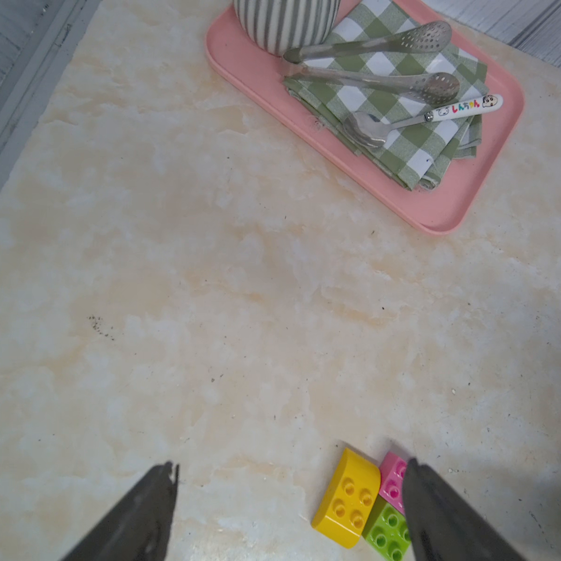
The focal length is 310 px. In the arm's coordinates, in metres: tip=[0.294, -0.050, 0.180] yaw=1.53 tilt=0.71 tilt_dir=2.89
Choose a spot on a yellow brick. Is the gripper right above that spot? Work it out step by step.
Yellow brick: pixel (341, 517)
Spot straight below the gripper: (246, 410)
Gap right in the image ~ 0.072 m
Gap up in the image ~ -0.072 m
Image right, in the arm's axes = (cos(yaw), sin(yaw)) = (cos(1.53), sin(1.53)) = (0.041, 0.999)
Image up, in the arm's axes = (-sin(yaw), cos(yaw)) = (-0.999, 0.041)
Move = gap right * image right + gap up * image up = 0.072 * (0.041, 0.999) + (-0.072) * (-0.999, 0.041) = (0.075, 0.069) m
Goal = tip + move = (0.294, -0.050) + (0.075, 0.069) = (0.369, 0.019) m
Distance to move = sqrt(0.075**2 + 0.069**2) = 0.102 m
Lined up (within 0.02 m)? 0.102 >= 0.02, so no
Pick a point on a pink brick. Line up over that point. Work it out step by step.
Pink brick: pixel (394, 464)
Spot straight below the gripper: (246, 410)
Gap right in the image ~ 0.119 m
Gap up in the image ~ -0.039 m
Image right, in the arm's axes = (cos(yaw), sin(yaw)) = (cos(1.53), sin(1.53)) = (0.041, 0.999)
Image up, in the arm's axes = (-sin(yaw), cos(yaw)) = (-0.999, 0.041)
Move = gap right * image right + gap up * image up = 0.119 * (0.041, 0.999) + (-0.039) * (-0.999, 0.041) = (0.044, 0.117) m
Goal = tip + move = (0.294, -0.050) + (0.044, 0.117) = (0.338, 0.067) m
Distance to move = sqrt(0.044**2 + 0.117**2) = 0.125 m
Lined up before moving (within 0.02 m)? 0.125 >= 0.02, so no
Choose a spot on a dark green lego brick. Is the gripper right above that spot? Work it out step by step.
Dark green lego brick: pixel (384, 532)
Spot straight below the gripper: (246, 410)
Gap right in the image ~ 0.106 m
Gap up in the image ~ -0.084 m
Image right, in the arm's axes = (cos(yaw), sin(yaw)) = (cos(1.53), sin(1.53)) = (0.041, 0.999)
Image up, in the arm's axes = (-sin(yaw), cos(yaw)) = (-0.999, 0.041)
Move = gap right * image right + gap up * image up = 0.106 * (0.041, 0.999) + (-0.084) * (-0.999, 0.041) = (0.088, 0.102) m
Goal = tip + move = (0.294, -0.050) + (0.088, 0.102) = (0.382, 0.052) m
Distance to move = sqrt(0.088**2 + 0.102**2) = 0.135 m
Lined up (within 0.02 m)? 0.135 >= 0.02, so no
